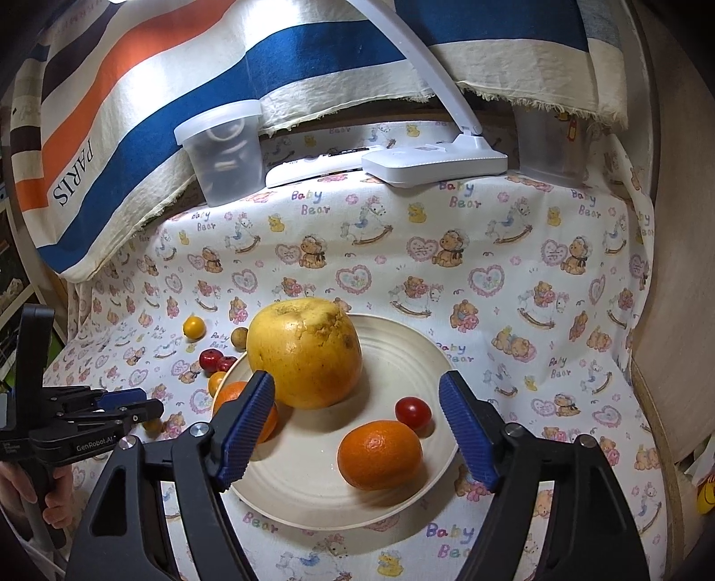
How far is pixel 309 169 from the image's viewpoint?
26.5 centimetres

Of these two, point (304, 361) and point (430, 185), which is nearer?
point (304, 361)

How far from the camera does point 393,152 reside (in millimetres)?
225

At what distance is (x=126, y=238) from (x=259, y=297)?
8.32 inches

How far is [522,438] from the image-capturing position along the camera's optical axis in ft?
0.213

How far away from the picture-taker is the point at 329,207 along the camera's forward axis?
0.234m

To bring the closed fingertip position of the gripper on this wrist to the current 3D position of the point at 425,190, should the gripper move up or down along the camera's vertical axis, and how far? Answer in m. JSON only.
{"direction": "up", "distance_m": 0.129}

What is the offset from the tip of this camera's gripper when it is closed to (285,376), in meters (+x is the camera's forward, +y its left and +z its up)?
(0.044, 0.049, -0.014)

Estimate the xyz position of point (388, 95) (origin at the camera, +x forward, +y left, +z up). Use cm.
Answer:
(25.4, -3.6, 24.2)

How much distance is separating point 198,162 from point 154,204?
3.25 inches

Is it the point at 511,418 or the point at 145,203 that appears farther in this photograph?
the point at 145,203

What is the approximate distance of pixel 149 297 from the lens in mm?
353

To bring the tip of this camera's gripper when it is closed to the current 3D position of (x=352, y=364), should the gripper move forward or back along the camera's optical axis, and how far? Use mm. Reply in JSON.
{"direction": "forward", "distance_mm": 63}

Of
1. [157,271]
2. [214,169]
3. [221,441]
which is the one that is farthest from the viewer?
[157,271]

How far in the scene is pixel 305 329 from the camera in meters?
0.177

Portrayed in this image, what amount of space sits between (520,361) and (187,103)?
48.8cm

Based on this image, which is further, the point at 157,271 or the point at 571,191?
the point at 157,271

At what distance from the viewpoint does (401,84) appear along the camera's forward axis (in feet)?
0.781

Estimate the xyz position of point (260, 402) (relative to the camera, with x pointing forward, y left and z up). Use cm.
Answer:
(9.5, 3.7, -3.9)

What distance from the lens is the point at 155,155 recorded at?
8.75 inches

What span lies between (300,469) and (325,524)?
5.6cm

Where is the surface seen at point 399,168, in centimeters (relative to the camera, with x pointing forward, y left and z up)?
(18.9, -3.1, 10.1)

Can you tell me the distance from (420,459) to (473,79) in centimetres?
28.0

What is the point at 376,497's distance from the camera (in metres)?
0.143

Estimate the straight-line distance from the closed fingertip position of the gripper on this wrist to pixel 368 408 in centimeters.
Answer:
9.0

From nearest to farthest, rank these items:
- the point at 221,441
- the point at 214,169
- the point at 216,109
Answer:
the point at 221,441 < the point at 216,109 < the point at 214,169

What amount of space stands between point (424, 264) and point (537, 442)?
0.205 metres
